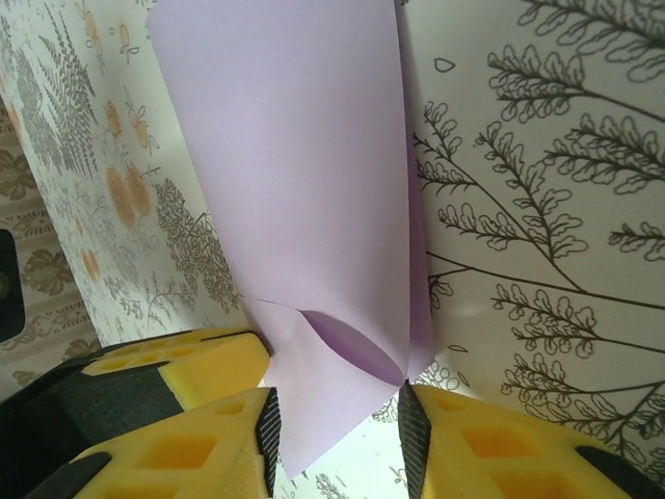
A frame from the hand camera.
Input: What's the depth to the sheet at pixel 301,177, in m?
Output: 0.110 meters
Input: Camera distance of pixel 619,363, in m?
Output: 0.068 meters
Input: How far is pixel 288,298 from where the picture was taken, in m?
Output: 0.136 meters
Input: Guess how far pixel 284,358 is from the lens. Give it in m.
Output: 0.155 meters
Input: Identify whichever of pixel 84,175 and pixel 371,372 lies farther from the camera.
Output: pixel 84,175
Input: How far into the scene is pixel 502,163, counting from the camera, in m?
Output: 0.072 meters
